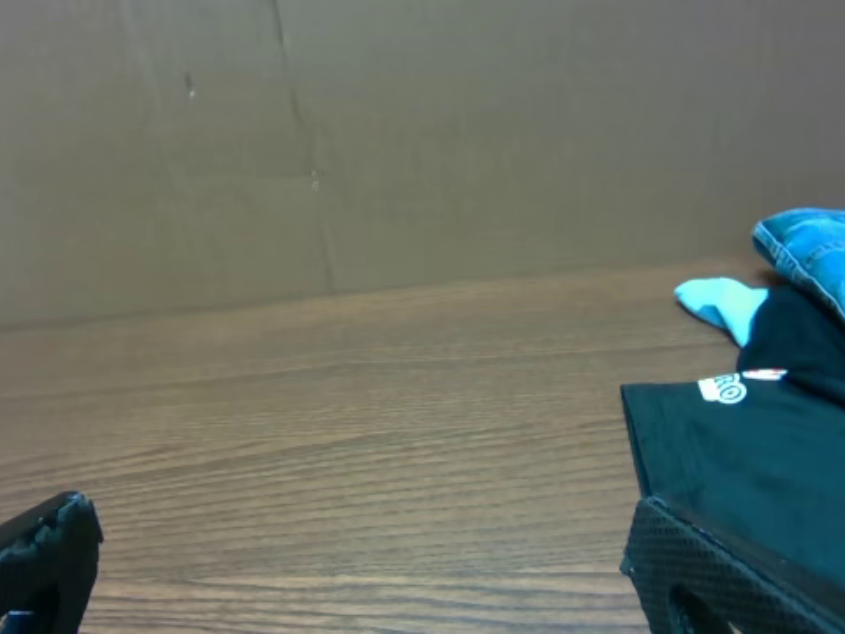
the garment located at column 780, row 446 left/right from fingers:
Right: 23.6 centimeters.
lens-to-garment located at column 780, row 446 distance:
32.2 centimeters.
